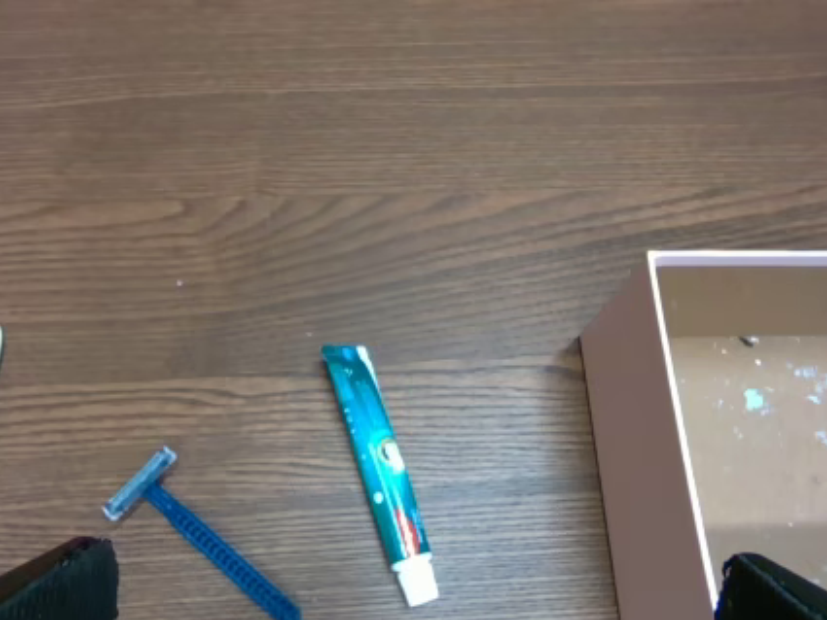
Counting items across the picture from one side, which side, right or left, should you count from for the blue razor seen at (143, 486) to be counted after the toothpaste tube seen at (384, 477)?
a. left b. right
b
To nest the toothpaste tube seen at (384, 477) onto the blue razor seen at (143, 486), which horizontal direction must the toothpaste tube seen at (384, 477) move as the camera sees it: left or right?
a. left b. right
a
